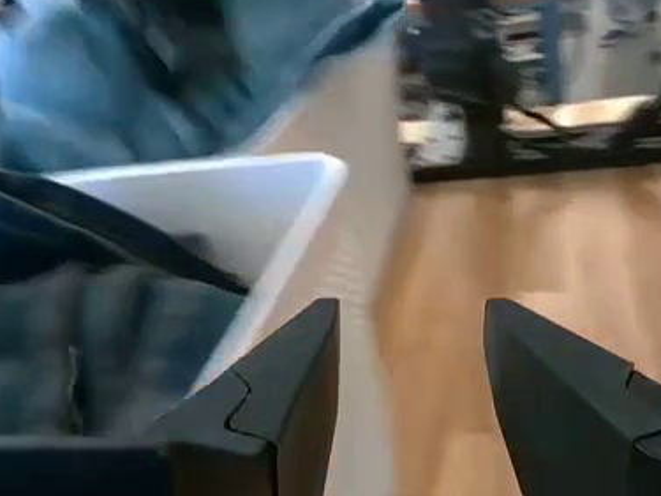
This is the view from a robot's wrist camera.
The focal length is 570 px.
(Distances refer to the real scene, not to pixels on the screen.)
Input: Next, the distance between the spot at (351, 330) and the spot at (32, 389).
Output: Approximately 13.8cm.
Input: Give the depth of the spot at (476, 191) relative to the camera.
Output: Approximately 64.0cm.
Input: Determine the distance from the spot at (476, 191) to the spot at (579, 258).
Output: Approximately 16.8cm.
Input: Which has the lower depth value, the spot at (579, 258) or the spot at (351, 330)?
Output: The spot at (351, 330).
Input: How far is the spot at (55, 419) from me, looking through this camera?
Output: Approximately 23.1cm.
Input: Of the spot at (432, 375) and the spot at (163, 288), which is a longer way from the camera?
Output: The spot at (432, 375).
